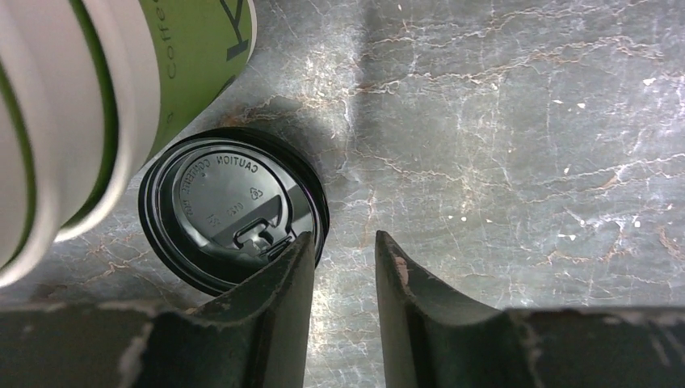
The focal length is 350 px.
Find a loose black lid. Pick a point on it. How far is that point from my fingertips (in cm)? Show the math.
Where the fingertips would meet: pixel (343, 238), depth ≈ 14.9 cm
Loose black lid: pixel (226, 206), depth ≈ 18.4 cm
Forward = object depth - fingertip depth = 18.4 - 14.9 = 3.5 cm
Right of the fingertips ≈ -6.2 cm
Down from the fingertips ≈ -1.3 cm
Total distance = sqrt(forward^2 + right^2 + down^2) = sqrt(3.5^2 + (-6.2)^2 + (-1.3)^2) = 7.2 cm
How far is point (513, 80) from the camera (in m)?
0.15
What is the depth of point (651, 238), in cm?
18.7
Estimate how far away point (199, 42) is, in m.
0.10
